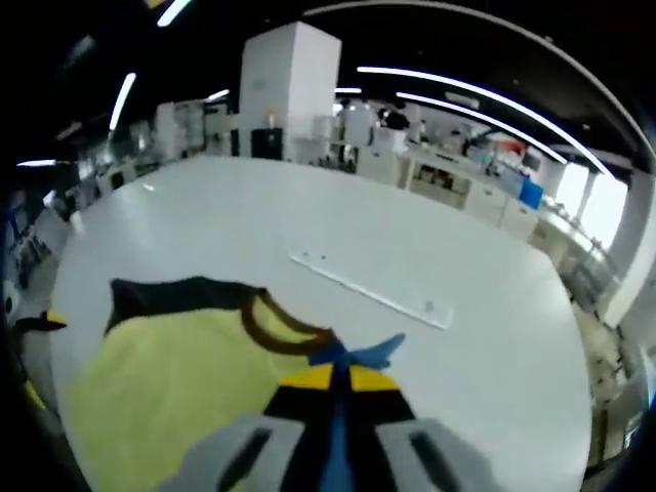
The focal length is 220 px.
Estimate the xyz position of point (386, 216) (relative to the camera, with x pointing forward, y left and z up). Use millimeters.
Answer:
(561, -139, 131)

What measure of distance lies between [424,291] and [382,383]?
0.934 feet

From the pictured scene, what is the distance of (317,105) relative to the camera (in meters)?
2.41

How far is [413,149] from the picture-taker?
2435mm

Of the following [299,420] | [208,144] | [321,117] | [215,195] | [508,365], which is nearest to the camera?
[299,420]

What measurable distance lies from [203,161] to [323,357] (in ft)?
5.11

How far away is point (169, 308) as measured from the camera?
256mm

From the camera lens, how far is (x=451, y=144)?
4.16 meters

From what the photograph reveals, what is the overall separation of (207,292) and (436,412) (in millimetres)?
356

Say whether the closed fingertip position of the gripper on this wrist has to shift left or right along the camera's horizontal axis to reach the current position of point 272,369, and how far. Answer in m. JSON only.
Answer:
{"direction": "left", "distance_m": 0.083}

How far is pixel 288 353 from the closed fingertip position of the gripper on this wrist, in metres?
0.14

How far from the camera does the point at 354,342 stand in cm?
26.1

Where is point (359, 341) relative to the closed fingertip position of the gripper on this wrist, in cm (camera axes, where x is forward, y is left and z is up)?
(13.5, -1.9, -4.2)

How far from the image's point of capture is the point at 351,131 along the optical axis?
6.579 feet

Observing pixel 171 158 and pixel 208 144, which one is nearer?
pixel 171 158

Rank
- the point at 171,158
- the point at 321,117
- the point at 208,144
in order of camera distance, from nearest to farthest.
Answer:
the point at 321,117 → the point at 171,158 → the point at 208,144

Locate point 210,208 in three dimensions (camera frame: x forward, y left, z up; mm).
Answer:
(546, 366, 168)

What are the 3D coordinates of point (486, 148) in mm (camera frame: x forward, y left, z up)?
(3736, -3686, 2867)

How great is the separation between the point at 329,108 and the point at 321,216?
10.062 ft

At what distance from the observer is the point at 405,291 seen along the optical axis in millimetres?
341

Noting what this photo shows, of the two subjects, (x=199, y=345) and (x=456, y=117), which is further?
(x=456, y=117)

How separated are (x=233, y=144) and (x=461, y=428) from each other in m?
3.70

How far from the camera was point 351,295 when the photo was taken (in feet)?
1.07

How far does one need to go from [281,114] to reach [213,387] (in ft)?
9.38

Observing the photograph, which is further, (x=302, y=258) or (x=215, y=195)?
(x=215, y=195)

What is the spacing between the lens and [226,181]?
75.2 cm

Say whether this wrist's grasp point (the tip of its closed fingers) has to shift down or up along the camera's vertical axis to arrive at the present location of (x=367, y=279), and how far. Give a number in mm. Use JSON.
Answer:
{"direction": "up", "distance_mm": 32}
